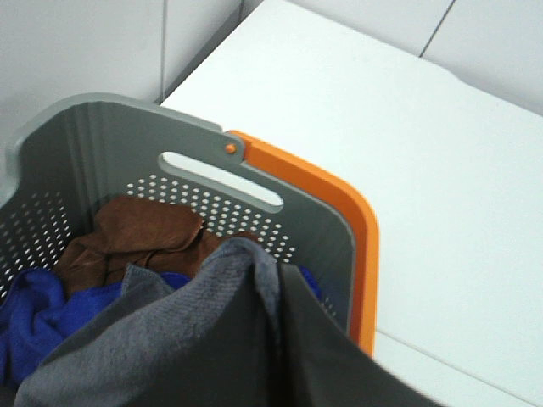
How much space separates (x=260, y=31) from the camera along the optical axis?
2.622 ft

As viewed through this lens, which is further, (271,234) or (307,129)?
(307,129)

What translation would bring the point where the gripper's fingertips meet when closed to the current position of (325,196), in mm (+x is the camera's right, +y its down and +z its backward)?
(45, -23, -214)

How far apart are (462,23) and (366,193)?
43.5 centimetres

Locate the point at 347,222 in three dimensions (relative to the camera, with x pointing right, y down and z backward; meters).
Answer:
(0.061, 0.030, -0.330)

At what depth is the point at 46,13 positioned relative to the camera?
35.0cm

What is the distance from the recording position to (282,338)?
0.089 metres

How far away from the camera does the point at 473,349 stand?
1.577 ft

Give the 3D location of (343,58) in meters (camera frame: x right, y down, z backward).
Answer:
(0.141, -0.241, -0.804)

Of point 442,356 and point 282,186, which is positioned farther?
point 442,356

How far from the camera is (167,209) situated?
395 mm

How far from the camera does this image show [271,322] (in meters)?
0.092

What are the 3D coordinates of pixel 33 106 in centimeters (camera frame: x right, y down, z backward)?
(-21.5, -7.1, -38.5)

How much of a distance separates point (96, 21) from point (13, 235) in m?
0.225

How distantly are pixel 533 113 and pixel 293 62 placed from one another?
0.487 meters

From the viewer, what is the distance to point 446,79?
837mm

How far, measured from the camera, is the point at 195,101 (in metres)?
0.638

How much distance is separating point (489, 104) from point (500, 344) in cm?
49.4

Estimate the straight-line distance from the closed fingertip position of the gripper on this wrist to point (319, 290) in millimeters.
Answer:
259

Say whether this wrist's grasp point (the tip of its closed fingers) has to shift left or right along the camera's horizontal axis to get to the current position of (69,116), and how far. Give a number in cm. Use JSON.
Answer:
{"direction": "left", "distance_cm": 15.3}

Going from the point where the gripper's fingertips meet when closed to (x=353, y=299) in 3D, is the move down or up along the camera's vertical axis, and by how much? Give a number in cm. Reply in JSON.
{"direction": "down", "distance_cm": 4.7}

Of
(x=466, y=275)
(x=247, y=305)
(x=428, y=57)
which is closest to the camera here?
(x=247, y=305)

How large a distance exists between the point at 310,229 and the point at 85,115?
0.673 ft

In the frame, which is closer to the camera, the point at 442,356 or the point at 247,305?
the point at 247,305

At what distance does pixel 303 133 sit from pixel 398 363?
1.129ft

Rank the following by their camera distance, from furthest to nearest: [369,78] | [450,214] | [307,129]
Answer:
[369,78]
[307,129]
[450,214]

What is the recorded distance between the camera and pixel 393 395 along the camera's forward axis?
61 millimetres
